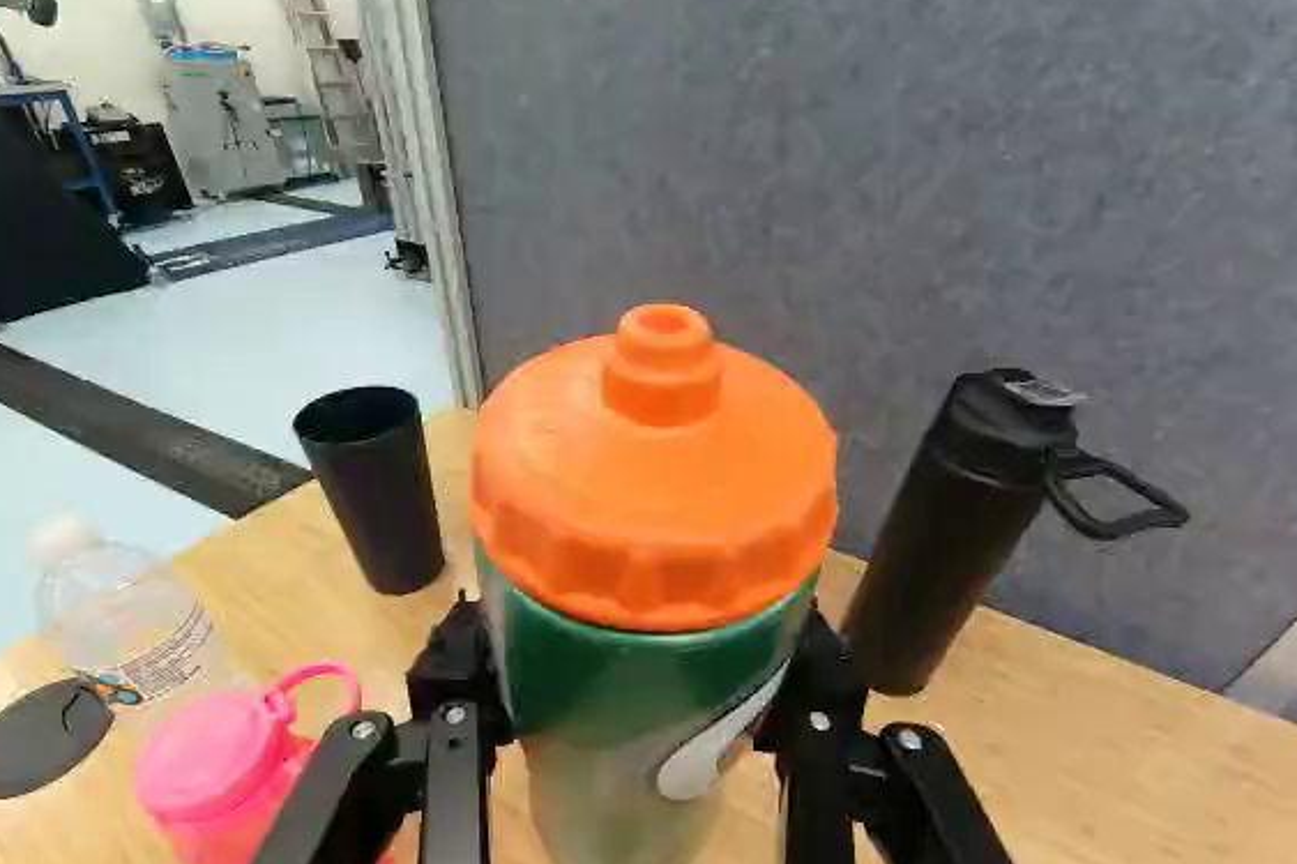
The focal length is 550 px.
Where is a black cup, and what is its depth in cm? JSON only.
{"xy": [392, 549], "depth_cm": 46.1}
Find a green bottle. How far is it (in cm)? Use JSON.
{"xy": [653, 468], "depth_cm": 7.8}
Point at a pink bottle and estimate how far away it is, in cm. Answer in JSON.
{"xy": [217, 768], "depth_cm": 20.7}
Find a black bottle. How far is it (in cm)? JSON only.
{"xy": [996, 452], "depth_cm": 29.5}
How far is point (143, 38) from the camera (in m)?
4.28
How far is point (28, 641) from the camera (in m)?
0.44
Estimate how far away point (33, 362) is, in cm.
243.0
